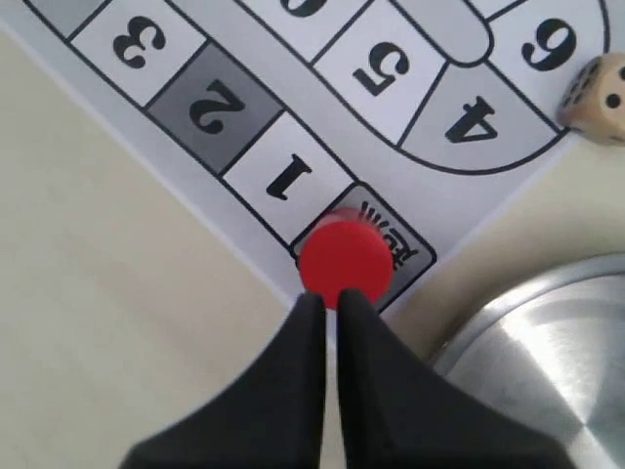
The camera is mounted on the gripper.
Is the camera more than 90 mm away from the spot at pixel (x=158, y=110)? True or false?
true
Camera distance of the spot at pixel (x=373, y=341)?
89 mm
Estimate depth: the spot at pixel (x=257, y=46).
219 mm
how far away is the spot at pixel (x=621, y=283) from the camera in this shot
213 mm
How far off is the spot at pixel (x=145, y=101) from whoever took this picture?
224 mm
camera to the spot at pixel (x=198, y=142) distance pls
224 mm
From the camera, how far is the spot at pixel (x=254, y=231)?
226 mm
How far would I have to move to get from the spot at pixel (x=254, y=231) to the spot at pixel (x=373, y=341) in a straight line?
144 mm
